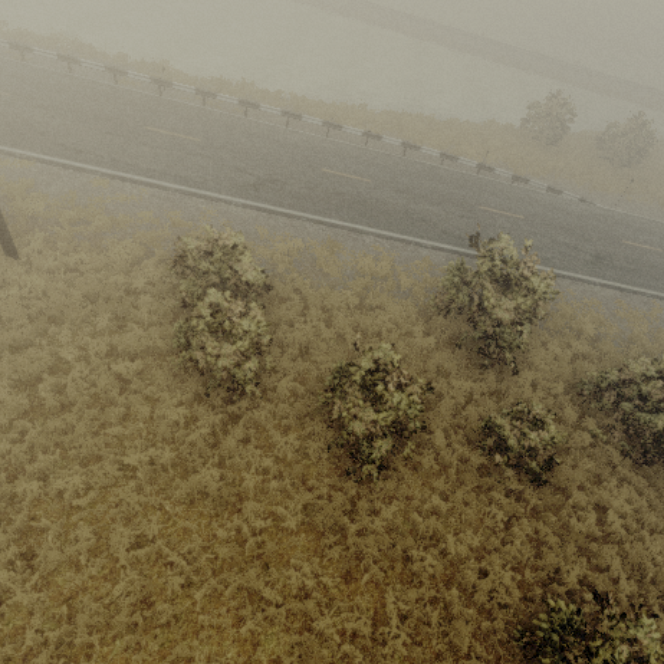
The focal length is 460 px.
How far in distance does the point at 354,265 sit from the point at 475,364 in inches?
215

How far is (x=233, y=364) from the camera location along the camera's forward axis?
1062 centimetres

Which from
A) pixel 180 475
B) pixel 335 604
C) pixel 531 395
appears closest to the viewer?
pixel 335 604

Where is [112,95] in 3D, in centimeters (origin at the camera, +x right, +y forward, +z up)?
(-966, 2117, 1064)

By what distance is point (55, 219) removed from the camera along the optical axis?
15.3 meters

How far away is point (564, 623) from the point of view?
7703 mm

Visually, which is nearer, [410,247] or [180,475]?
[180,475]

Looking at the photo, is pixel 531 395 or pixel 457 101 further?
pixel 457 101

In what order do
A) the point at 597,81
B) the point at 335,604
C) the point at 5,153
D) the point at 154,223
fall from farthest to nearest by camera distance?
the point at 597,81 > the point at 5,153 > the point at 154,223 > the point at 335,604

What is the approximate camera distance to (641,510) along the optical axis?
37.5 feet

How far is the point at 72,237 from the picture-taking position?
14936 millimetres

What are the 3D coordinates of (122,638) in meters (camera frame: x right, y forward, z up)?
(-3.47, 8.60, -5.16)

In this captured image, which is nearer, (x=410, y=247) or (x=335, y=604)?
(x=335, y=604)

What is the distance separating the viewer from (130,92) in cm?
2179

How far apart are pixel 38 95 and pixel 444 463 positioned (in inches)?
843

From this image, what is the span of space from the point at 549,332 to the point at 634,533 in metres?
6.88

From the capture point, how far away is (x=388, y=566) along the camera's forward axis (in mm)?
9892

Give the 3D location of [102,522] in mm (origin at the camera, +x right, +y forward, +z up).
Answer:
(-4377, 9768, -3660)

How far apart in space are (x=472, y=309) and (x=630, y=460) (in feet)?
19.5

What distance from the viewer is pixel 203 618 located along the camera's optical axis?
8.74 m

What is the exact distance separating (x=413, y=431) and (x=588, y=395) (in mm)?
7045
